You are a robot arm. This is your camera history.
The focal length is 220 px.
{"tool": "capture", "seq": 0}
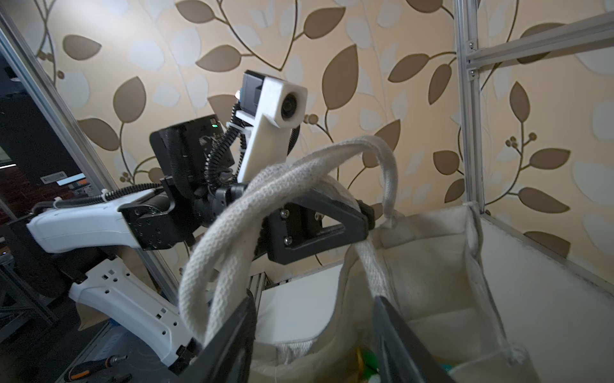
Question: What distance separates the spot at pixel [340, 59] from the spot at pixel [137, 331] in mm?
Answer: About 669 mm.

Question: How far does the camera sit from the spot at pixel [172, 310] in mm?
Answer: About 385 mm.

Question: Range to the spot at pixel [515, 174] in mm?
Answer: About 548 mm.

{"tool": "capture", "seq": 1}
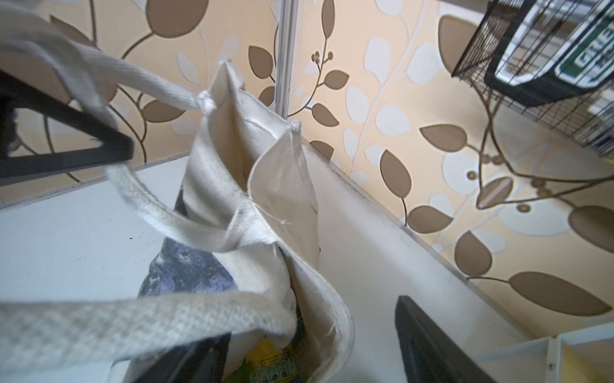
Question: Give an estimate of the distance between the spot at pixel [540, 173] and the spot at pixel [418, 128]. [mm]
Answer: About 199 mm.

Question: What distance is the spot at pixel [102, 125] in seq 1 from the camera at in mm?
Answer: About 139 mm.

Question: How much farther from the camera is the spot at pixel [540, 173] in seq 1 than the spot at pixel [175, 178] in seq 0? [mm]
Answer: 119 mm.

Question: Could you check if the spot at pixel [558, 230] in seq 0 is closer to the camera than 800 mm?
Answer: Yes.

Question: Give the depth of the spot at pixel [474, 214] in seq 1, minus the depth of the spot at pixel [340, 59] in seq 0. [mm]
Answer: -134 mm.

